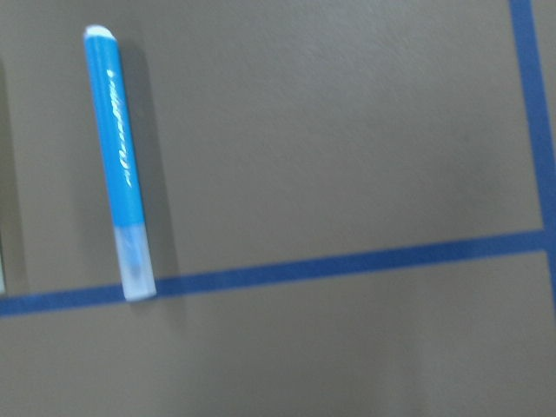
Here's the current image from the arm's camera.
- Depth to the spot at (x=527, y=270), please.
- 0.191 m.
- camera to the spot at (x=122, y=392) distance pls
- 0.209 m.
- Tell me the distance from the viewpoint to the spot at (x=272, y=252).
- 0.202 m.
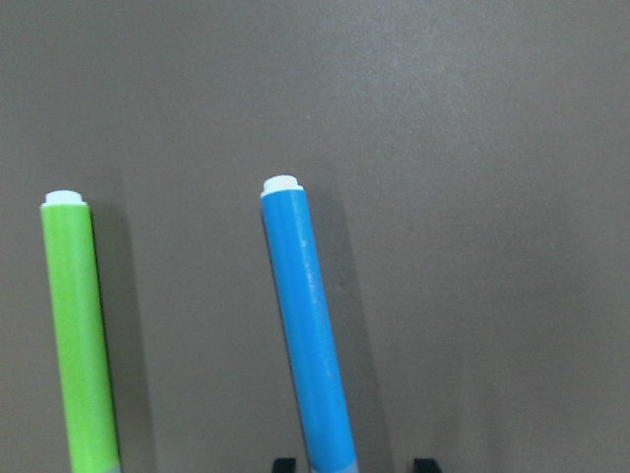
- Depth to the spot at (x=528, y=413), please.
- 0.154 m.
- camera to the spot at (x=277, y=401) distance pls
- 0.162 m.
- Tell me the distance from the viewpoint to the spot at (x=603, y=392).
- 0.153 m.
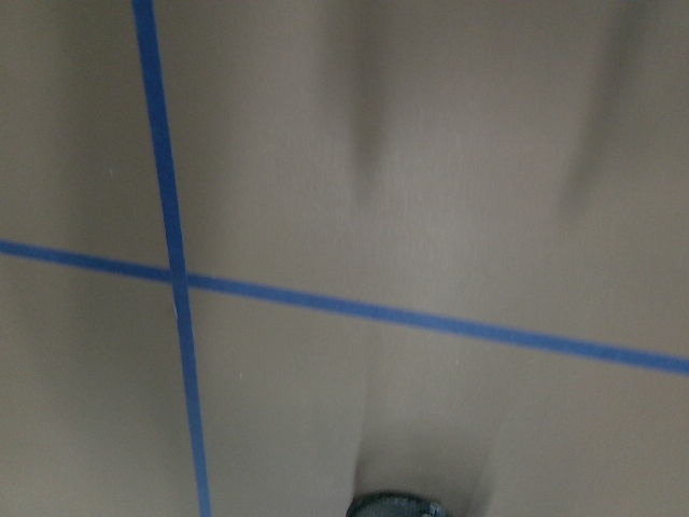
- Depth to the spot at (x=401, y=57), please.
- 0.216 m.
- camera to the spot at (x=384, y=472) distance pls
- 0.347 m.
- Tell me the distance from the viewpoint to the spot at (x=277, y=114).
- 0.239 m.
